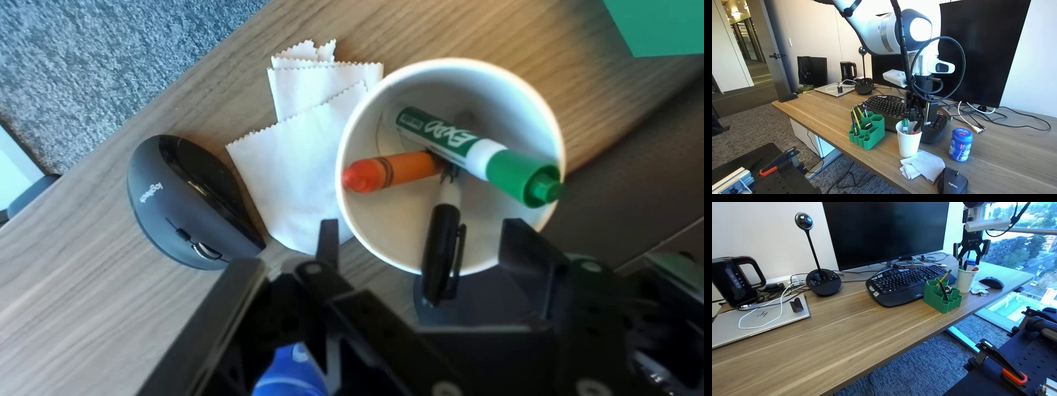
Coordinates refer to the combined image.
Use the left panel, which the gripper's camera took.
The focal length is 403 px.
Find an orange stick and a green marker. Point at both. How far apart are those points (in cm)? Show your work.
Orange stick: at (404, 168), depth ≈ 18.7 cm
Green marker: at (467, 152), depth ≈ 17.2 cm
Offset across the image ≈ 2.6 cm
Depth offset = 18.7 − 17.2 = 1.5 cm
Total distance = √(offset across the image² + depth offset²) = √(2.6² + 1.5²) = 3.0 cm
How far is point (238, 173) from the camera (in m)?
0.286
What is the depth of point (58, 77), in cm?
104.3
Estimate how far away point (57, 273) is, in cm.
32.7
